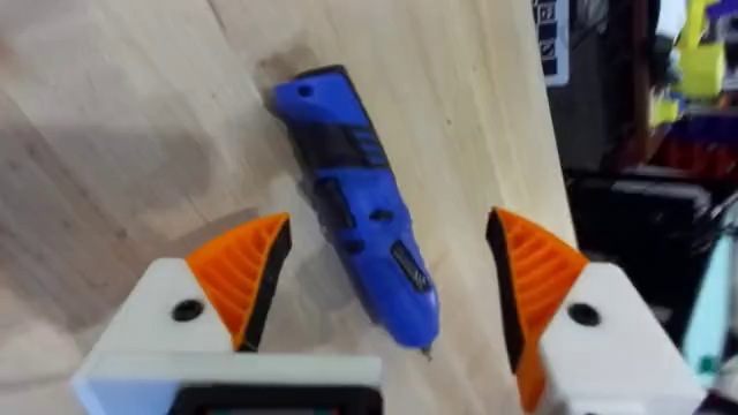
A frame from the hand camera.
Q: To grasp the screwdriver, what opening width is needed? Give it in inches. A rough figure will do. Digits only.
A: 2
